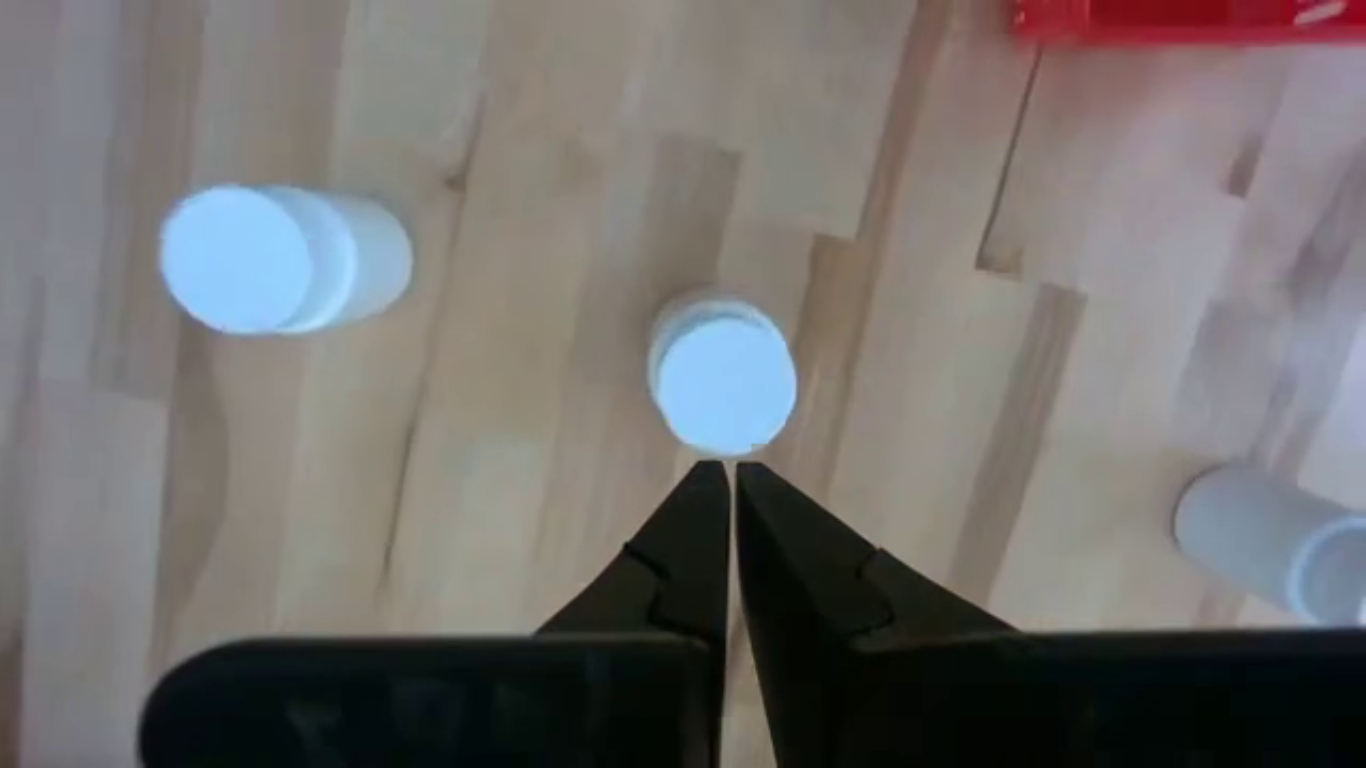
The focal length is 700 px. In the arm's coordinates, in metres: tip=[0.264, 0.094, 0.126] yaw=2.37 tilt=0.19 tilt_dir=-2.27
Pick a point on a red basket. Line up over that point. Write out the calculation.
Red basket: pixel (1221, 30)
Going straight down, the gripper lands at: (725, 406)
Gap right in the picture ≈ 0.131 m
Gap up in the picture ≈ 0.098 m
Picture right, in the arm's axes = (cos(yaw), sin(yaw)) = (cos(2.37), sin(2.37)) = (-0.717, 0.697)
Picture up, in the arm's axes = (-sin(yaw), cos(yaw)) = (-0.697, -0.717)
Move = gap right * picture right + gap up * picture up = 0.131 * (-0.717, 0.697) + 0.098 * (-0.697, -0.717) = (-0.162, 0.021) m
Target = tip + move = (0.264, 0.094) + (-0.162, 0.021) = (0.102, 0.115) m
Distance to move = sqrt((-0.162)^2 + 0.021^2) = 0.163 m
Lined up before moving (within 0.02 m)? 0.163 >= 0.02, so no
